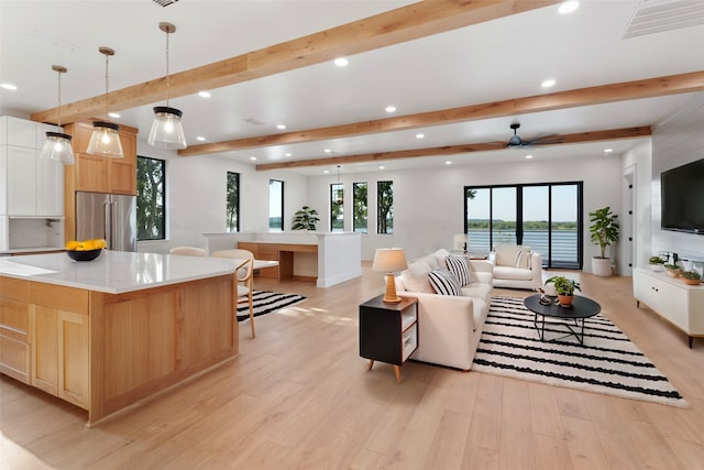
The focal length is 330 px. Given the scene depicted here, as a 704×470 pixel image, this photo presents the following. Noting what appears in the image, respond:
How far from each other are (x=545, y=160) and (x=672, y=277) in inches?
214

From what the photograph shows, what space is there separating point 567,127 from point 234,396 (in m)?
6.41

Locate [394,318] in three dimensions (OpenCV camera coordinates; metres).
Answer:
(0.34, 0.67, 2.67)

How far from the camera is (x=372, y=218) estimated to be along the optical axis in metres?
10.7

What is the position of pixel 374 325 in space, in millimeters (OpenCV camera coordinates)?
(188, 751, 2777)

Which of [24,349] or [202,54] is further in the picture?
[202,54]

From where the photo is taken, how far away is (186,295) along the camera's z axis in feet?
8.73

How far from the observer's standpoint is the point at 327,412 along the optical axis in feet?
7.42

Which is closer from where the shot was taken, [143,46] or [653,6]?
[653,6]

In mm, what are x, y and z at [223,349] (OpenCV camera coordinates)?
(-1161, 1036, 3021)

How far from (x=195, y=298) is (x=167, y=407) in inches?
31.4

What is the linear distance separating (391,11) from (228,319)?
289 centimetres

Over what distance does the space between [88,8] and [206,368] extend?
2973 mm

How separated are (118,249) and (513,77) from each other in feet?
20.3

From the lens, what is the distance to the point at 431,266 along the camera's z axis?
394 cm

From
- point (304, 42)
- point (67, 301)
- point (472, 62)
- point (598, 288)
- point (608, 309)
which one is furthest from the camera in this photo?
point (598, 288)

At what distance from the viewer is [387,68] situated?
3543 mm

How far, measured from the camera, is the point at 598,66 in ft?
11.3

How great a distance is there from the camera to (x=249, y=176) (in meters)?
9.23

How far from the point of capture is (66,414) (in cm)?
224

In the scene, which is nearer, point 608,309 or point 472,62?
point 472,62

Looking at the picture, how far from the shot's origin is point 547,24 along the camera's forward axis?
2705mm

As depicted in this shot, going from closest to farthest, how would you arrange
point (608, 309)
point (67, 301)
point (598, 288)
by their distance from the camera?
point (67, 301)
point (608, 309)
point (598, 288)
